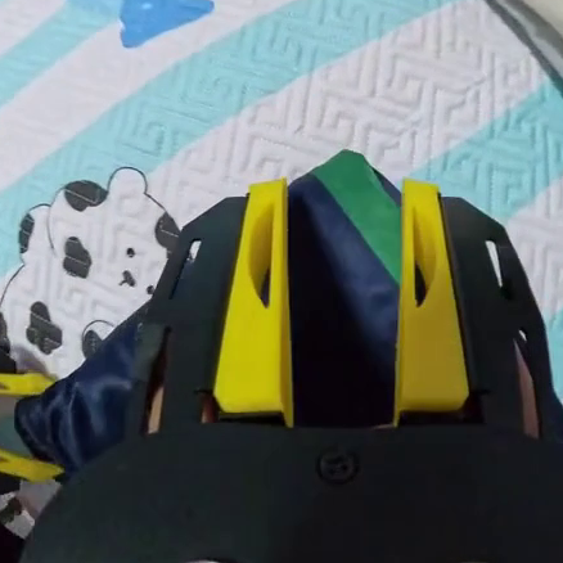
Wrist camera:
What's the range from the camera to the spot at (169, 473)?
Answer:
Depth: 55 millimetres.
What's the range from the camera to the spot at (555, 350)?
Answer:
Depth: 193 millimetres.
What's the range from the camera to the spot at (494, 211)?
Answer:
Depth: 191 millimetres.
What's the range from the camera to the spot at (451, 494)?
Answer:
Depth: 47 millimetres.
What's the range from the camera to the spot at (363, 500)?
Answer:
Depth: 49 millimetres.
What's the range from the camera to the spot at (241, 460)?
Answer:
Depth: 56 millimetres.
